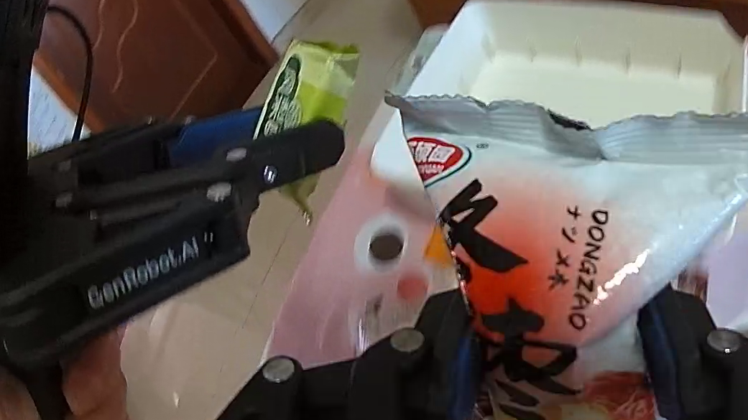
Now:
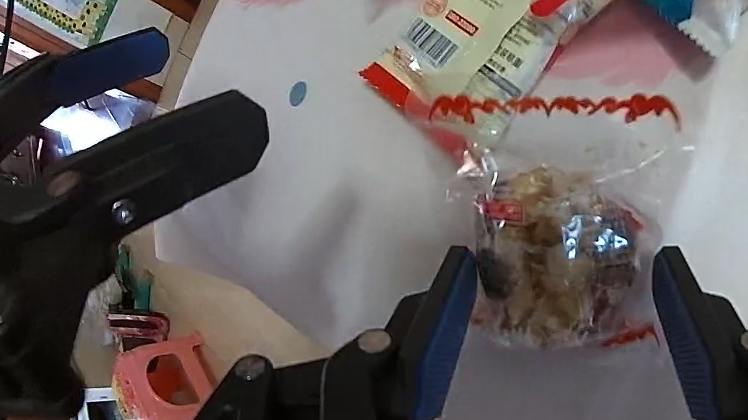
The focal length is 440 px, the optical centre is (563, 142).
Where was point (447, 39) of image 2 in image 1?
out of view
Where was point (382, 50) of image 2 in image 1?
out of view
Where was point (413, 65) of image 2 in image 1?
out of view
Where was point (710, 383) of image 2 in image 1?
on the gripper
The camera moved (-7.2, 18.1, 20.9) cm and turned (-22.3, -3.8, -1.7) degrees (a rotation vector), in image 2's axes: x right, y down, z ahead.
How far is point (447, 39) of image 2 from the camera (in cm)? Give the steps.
In image 1: out of view, so can't triangulate
Estimated depth ≈ 15.3 cm
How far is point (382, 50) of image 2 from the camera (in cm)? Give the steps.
In image 1: out of view, so can't triangulate
Estimated depth ≈ 17.3 cm
